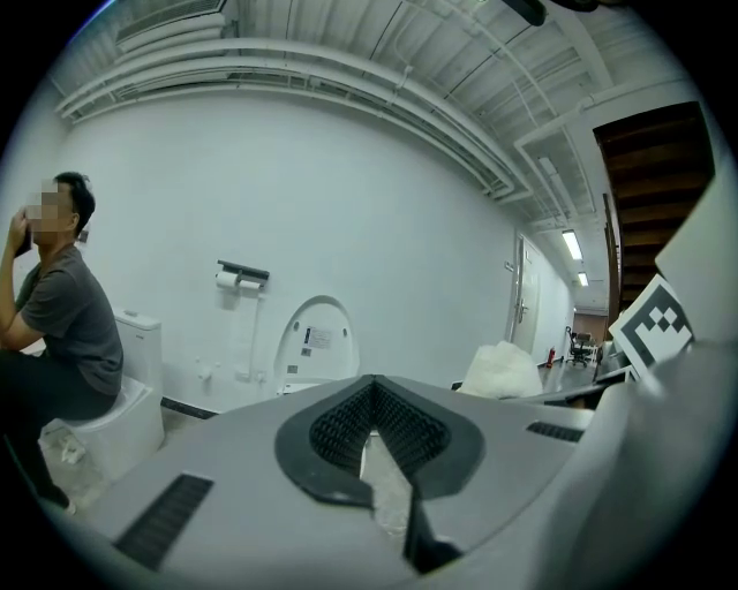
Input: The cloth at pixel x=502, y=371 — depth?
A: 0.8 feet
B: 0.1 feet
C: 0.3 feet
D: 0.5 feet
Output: D
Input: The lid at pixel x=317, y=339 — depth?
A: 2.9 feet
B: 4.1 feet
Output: A
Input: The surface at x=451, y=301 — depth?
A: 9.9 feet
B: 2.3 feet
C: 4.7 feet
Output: C
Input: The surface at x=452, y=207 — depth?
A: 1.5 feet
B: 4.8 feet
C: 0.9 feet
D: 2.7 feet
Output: B
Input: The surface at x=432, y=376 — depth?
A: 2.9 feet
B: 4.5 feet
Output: B
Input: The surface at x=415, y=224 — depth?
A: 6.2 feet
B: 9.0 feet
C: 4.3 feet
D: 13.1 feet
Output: C
